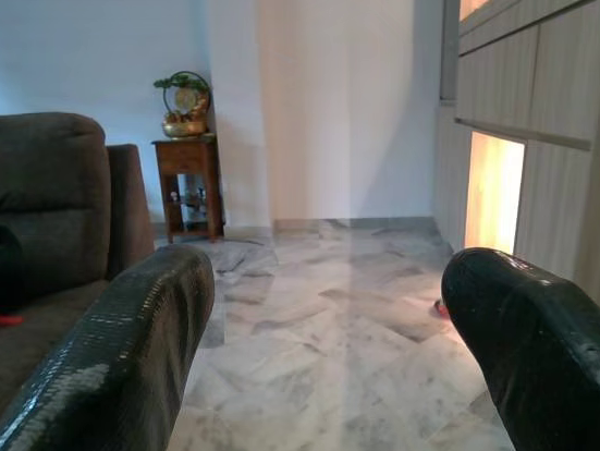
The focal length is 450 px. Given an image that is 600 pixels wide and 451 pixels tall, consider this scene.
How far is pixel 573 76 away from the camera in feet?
3.303

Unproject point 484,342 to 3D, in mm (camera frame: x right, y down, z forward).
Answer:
(37, 24, 89)

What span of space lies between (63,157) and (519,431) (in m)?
0.985

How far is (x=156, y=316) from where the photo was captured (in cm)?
6.7

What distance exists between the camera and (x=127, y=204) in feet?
3.418

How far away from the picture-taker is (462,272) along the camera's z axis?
0.315ft

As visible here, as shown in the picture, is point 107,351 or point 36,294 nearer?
point 107,351

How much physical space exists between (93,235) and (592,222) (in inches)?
42.76

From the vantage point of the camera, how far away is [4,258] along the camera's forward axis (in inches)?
32.69

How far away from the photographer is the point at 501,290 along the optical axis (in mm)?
81

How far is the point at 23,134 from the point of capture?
0.885 m

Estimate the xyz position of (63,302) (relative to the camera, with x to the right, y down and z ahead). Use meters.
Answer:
(-0.461, 0.150, 0.865)

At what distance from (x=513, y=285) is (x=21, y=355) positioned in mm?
914

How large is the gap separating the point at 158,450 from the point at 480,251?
76 millimetres

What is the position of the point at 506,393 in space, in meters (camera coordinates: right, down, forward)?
(0.038, 0.031, 0.080)

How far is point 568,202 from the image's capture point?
41.35 inches

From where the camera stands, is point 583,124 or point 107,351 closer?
point 107,351

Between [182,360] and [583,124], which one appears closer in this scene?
[182,360]

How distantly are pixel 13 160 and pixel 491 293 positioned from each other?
3.331ft

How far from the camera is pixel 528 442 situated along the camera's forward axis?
0.246ft

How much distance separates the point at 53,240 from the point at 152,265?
939 mm
